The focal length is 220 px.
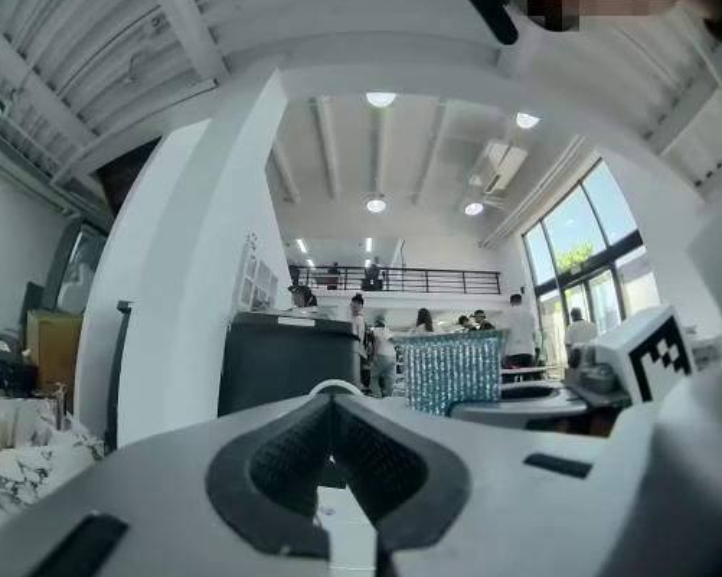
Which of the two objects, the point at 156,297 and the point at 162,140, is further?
the point at 162,140

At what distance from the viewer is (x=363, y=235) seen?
6220 mm

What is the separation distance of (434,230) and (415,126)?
298.5 centimetres

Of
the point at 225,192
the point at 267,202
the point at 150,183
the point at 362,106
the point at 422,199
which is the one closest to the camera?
the point at 225,192

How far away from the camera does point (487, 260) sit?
20.437ft

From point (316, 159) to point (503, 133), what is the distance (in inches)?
181.58

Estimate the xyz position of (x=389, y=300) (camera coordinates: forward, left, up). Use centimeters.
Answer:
(596.8, -79.9, -34.0)

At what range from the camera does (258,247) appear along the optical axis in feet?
8.032

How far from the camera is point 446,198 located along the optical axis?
6057 mm

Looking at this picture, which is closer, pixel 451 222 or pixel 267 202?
pixel 267 202

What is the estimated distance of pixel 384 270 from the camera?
627.0 cm

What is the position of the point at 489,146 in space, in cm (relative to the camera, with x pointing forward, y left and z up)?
(409.9, -301.3, 316.2)

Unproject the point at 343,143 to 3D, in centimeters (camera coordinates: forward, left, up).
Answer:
(468.4, 33.6, 357.4)

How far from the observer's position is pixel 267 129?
0.857 m

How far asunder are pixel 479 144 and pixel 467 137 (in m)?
0.360

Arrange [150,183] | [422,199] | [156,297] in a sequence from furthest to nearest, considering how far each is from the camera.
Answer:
1. [422,199]
2. [150,183]
3. [156,297]

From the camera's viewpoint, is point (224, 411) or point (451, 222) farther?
point (451, 222)

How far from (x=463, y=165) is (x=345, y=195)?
3448 mm

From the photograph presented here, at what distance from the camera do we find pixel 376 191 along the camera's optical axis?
6034 millimetres

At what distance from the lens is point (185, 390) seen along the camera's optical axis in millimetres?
436

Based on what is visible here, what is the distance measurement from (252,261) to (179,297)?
77.47 inches

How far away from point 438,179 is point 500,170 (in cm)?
161.8

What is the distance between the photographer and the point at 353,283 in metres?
6.272
